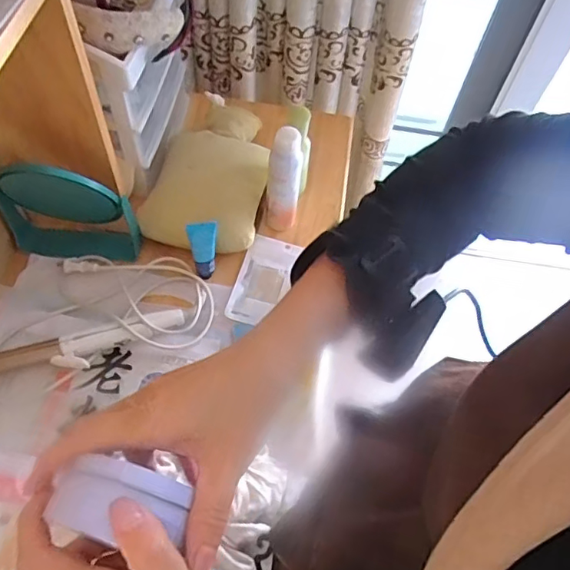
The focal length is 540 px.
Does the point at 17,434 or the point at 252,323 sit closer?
the point at 17,434

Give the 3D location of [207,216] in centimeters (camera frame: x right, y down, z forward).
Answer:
(-10.7, -9.5, 74.2)

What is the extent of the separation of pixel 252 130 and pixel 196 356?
0.358 metres

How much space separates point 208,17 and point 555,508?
965mm

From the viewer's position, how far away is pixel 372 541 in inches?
11.69

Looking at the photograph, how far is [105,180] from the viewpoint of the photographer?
0.675 metres

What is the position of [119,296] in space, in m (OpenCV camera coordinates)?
(-0.220, 0.015, 0.714)

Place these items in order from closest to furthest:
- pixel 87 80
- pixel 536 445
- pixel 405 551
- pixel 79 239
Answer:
pixel 536 445 → pixel 405 551 → pixel 87 80 → pixel 79 239

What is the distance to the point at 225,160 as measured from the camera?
0.772 m

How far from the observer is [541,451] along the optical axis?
0.176 m

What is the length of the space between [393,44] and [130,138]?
0.516m

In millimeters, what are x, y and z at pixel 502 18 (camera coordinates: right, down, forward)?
(561, -686, 1384)

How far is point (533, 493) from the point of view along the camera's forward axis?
0.566 feet

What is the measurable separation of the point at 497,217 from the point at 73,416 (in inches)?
20.26

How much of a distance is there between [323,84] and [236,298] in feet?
1.688

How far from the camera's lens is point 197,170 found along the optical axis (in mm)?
745

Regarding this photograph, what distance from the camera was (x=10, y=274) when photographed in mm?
744

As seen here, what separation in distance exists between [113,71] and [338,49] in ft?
1.554

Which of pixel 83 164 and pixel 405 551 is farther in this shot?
pixel 83 164

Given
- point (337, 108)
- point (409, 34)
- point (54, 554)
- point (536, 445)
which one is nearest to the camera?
point (536, 445)

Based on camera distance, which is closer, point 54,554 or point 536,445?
point 536,445

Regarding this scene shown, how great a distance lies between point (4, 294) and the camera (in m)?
0.700

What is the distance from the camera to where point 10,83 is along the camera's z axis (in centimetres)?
56.8
